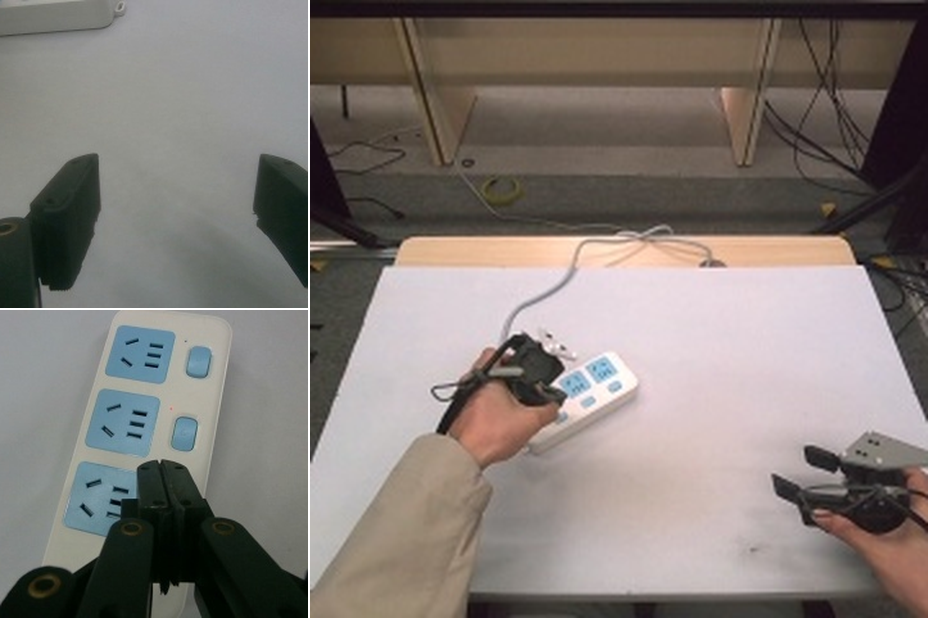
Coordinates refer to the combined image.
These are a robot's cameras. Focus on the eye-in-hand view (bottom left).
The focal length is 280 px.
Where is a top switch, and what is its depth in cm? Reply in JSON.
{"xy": [199, 361], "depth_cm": 15.2}
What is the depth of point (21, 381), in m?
0.194
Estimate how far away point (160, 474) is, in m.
0.103
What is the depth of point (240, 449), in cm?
16.9
